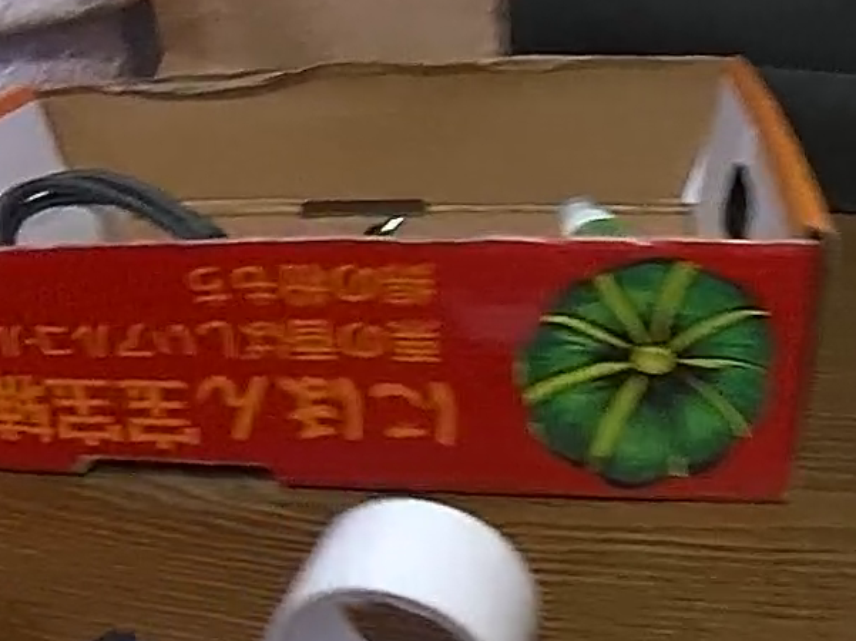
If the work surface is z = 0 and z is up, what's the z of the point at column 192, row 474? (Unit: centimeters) 0.0
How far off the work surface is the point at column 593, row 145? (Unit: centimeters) 3.2
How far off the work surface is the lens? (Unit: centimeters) 15.1
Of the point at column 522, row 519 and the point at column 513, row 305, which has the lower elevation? point at column 522, row 519
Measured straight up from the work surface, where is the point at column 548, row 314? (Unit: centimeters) 5.3
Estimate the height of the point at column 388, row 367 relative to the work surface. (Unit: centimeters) 3.9
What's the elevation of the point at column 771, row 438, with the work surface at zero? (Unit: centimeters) 2.1
